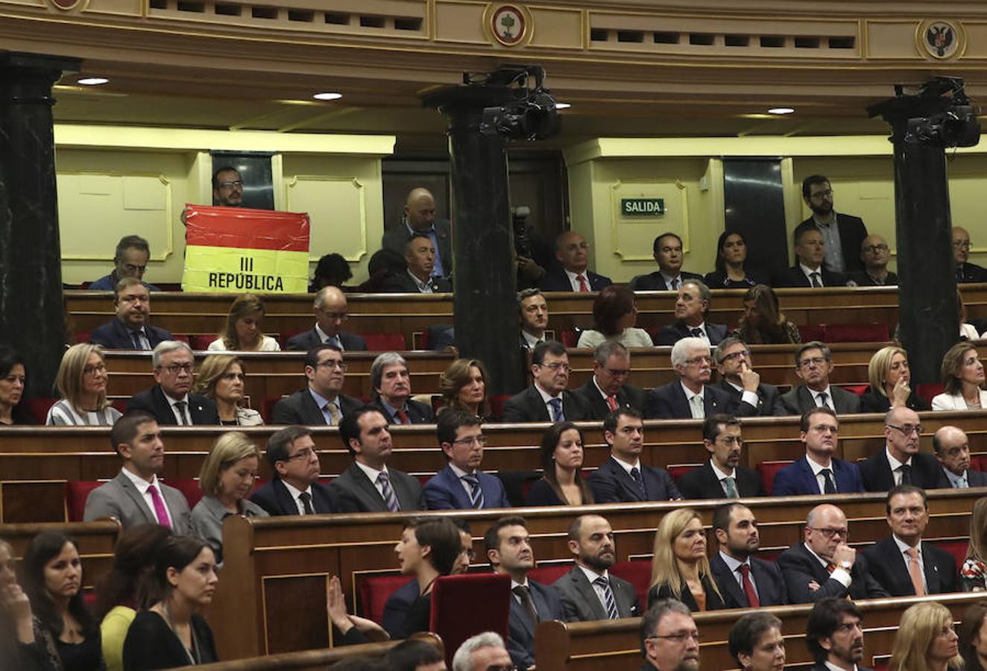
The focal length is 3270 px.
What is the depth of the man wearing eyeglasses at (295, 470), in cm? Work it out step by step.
Opposite edges: (295, 426), (295, 515)
Real size ≈ 24.2 cm
Size in pixels = 515 - 426 = 89 px
Depth = focal length × real size / size in pixels = 3270 × 24.2 / 89 = 889.1 cm
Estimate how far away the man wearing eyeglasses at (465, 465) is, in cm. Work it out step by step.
Opposite edges: (461, 409), (461, 510)
Real size ≈ 29.7 cm
Size in pixels = 510 - 409 = 101 px
Depth = focal length × real size / size in pixels = 3270 × 29.7 / 101 = 961.6 cm
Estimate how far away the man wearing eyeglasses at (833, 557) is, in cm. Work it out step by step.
Opposite edges: (787, 596), (889, 596)
Real size ≈ 29.3 cm
Size in pixels = 889 - 787 = 102 px
Depth = focal length × real size / size in pixels = 3270 × 29.3 / 102 = 939.3 cm
